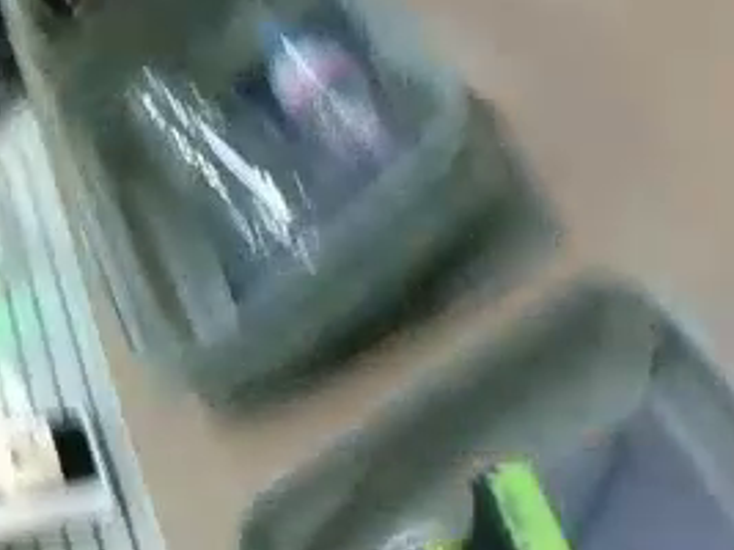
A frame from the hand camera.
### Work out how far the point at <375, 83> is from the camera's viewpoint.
601 millimetres.

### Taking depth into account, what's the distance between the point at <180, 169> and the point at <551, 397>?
337 millimetres.

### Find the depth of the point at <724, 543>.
418 millimetres.

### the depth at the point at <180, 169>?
690 millimetres.

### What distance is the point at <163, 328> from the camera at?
551 millimetres.

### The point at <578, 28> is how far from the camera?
601 millimetres.

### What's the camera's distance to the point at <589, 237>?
530 millimetres.

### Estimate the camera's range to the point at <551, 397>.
475 millimetres.

